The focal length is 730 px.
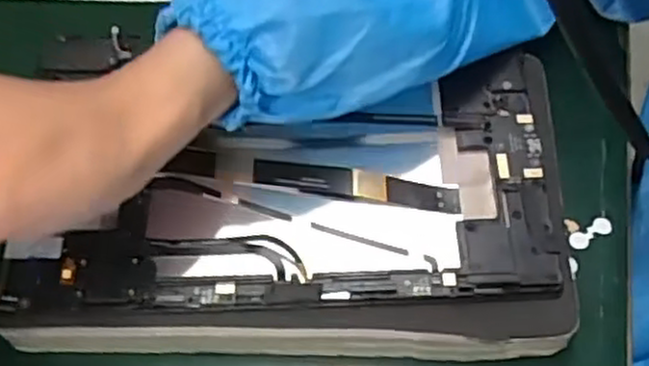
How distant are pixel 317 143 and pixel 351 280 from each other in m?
0.08

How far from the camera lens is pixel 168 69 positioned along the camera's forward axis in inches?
11.38

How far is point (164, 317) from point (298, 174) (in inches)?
3.43

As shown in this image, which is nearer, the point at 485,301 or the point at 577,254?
the point at 485,301

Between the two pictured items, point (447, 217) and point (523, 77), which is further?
point (523, 77)

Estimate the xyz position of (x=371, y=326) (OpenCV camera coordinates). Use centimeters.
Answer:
(2.0, 6.0, 30.4)

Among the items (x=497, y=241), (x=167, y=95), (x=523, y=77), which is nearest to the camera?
(x=167, y=95)

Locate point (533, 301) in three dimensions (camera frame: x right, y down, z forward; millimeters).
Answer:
(89, 51, 305)

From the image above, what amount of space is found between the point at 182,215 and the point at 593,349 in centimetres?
19.3

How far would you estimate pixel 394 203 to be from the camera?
33.1 centimetres

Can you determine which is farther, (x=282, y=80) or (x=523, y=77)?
(x=523, y=77)

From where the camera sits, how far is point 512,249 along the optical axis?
0.31m

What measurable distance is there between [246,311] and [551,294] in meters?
0.13

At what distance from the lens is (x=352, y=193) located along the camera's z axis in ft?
1.10

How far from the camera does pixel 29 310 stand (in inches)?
12.22

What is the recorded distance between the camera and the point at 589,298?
1.080 feet

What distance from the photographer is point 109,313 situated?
1.014 ft

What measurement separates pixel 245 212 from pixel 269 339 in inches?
2.33

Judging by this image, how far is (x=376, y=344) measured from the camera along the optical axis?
0.31 metres

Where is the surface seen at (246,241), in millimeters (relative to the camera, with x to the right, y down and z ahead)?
(-34, 26, 323)

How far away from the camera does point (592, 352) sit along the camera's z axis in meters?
0.32

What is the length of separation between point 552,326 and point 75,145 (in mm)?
198

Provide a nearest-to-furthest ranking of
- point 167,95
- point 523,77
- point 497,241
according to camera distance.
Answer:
point 167,95
point 497,241
point 523,77
